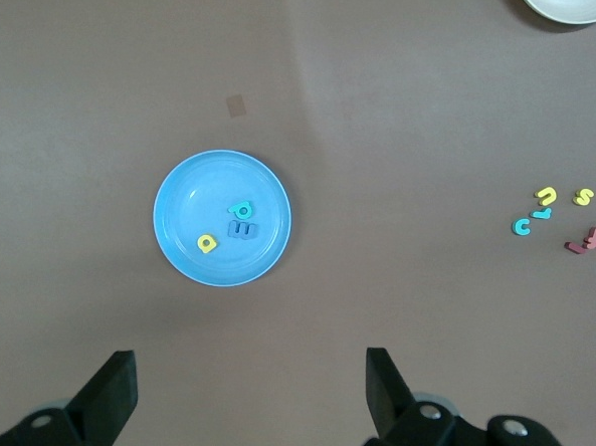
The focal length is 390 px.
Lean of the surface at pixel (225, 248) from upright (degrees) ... 88
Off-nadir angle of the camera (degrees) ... 9
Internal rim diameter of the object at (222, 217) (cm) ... 18.6
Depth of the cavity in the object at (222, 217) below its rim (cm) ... 1.7
